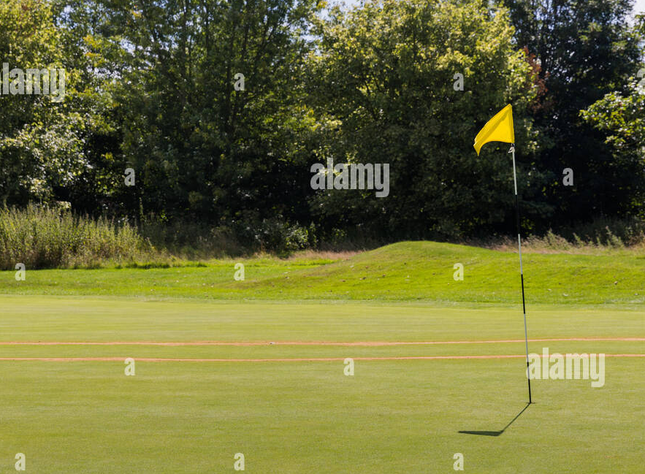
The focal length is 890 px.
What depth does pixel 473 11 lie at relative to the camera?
39.9 meters

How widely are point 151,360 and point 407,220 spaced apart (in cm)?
3040

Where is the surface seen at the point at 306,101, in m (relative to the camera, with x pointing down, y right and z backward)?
(-6.37, -0.75, -41.79)

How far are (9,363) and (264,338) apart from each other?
3580 mm

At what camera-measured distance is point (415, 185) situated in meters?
38.6

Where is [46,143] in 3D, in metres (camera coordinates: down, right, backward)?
(-4.23, -12.46, -40.67)

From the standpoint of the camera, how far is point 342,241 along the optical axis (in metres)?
40.0

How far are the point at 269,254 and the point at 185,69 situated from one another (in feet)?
37.2

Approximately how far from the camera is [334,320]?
15102mm

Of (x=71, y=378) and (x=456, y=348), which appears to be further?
(x=456, y=348)

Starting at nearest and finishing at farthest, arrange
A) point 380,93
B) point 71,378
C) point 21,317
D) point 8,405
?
point 8,405, point 71,378, point 21,317, point 380,93

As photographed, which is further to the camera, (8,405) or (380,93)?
(380,93)

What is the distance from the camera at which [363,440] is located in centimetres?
570

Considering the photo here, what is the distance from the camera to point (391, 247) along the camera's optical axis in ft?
100

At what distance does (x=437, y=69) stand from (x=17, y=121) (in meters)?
18.8

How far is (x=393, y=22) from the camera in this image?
39201 mm

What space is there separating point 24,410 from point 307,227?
36.9 meters

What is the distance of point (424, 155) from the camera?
3796 cm

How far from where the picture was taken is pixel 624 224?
4066 centimetres

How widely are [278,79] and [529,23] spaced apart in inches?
577

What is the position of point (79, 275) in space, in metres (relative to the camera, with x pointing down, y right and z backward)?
(1.24, -7.81, -29.03)

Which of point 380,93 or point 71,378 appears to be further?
point 380,93

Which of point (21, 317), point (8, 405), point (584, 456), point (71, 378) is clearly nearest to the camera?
point (584, 456)
